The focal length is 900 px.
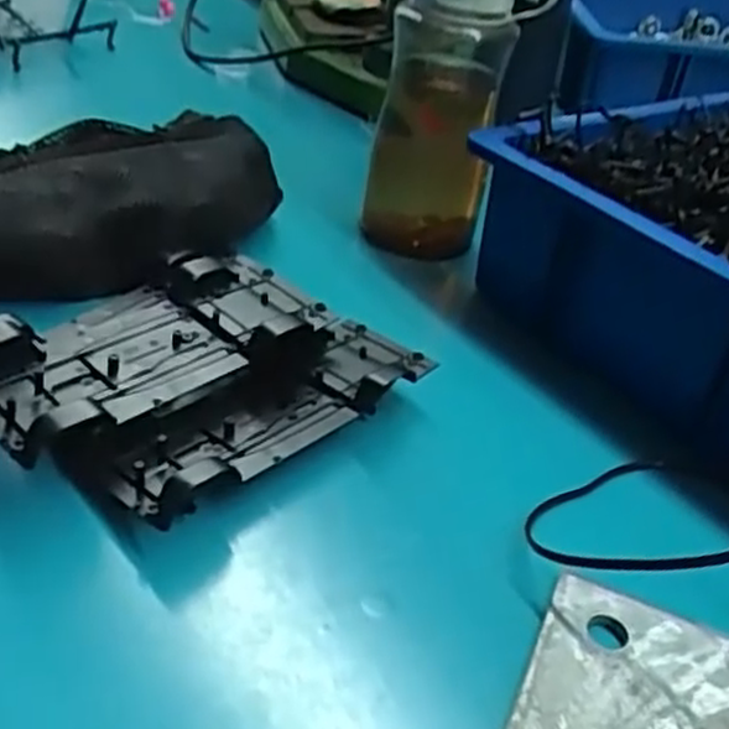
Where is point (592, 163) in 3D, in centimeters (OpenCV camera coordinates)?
(14.8, -13.1, 58.7)

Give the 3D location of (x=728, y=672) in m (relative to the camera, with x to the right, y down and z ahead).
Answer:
(0.158, 0.134, 0.387)

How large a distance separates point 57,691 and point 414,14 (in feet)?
1.59

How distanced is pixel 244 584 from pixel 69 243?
0.819 ft

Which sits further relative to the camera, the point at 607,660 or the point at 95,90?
the point at 95,90

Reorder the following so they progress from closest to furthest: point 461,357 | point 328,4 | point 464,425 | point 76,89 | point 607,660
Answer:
point 607,660
point 464,425
point 461,357
point 76,89
point 328,4

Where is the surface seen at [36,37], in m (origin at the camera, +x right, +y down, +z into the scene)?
(-0.319, -0.318, 0.881)

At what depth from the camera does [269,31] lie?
114.4 cm

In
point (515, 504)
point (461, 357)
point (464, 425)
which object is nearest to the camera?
point (515, 504)

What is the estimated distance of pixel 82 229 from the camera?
21.03 inches

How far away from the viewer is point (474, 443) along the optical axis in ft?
1.66

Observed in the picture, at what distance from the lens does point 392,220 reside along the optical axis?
2.290 feet

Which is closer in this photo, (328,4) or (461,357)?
(461,357)

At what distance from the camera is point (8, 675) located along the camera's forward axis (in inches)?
13.43

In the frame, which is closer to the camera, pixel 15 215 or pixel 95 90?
pixel 15 215

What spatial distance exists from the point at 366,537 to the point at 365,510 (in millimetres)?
19

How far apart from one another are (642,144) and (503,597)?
0.35m

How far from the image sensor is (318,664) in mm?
371

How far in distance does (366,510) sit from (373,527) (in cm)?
1.3

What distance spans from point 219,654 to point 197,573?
0.05 m

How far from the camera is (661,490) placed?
495mm

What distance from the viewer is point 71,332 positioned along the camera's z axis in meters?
0.48

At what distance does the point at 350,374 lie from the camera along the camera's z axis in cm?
50.6
